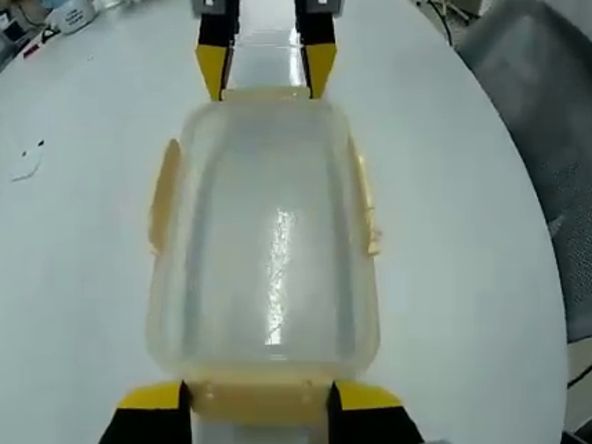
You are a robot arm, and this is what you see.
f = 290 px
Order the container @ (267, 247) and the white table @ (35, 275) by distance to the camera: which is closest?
Closer: the container

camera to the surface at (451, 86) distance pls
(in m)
Around 0.30 m.

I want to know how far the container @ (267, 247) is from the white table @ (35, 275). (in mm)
231 mm

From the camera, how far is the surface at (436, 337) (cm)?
Estimated at 17 cm.

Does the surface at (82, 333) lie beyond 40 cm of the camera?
nope

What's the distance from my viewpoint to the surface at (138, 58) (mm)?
That's 335 mm.

